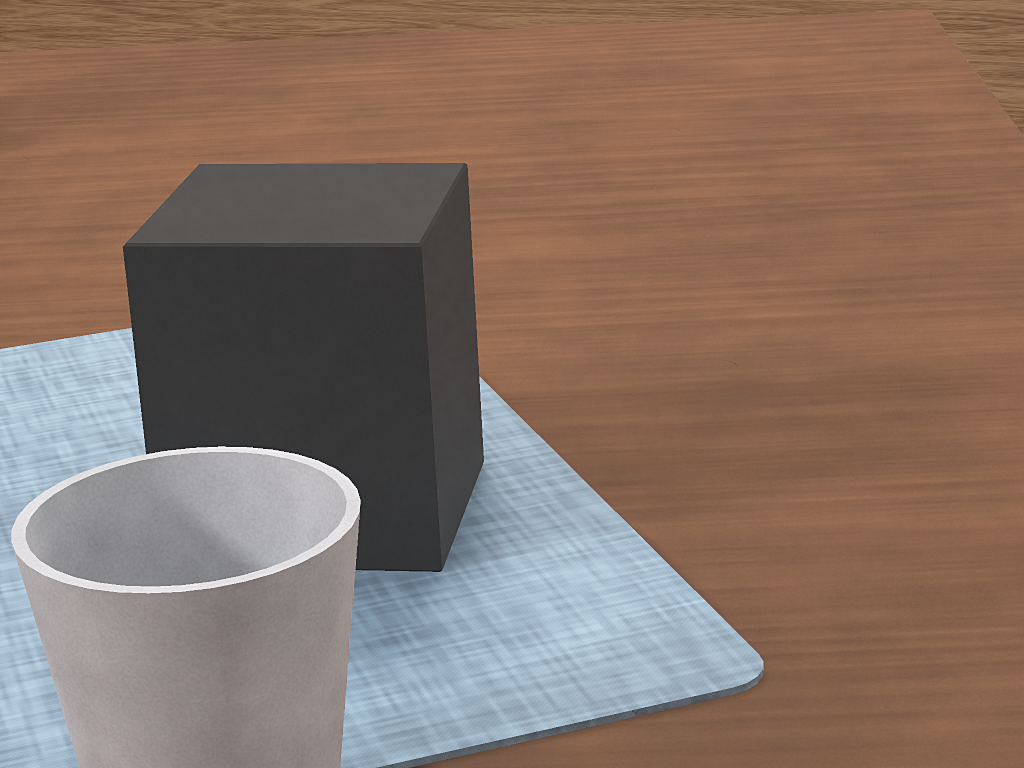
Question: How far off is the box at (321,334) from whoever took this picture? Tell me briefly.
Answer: Roughly 0.639 m.

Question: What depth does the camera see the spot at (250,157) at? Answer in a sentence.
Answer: The spot at (250,157) sits about 1.073 m away.

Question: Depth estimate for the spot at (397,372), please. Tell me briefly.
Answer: About 0.640 m from the camera.

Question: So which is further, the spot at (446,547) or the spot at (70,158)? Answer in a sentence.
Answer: I think the spot at (70,158).

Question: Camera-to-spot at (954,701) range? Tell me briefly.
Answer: 0.585 m from the camera.

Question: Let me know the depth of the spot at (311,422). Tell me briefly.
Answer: Looks like 0.649 m.

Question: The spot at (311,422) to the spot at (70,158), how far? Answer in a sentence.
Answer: The distance is about 0.475 m.

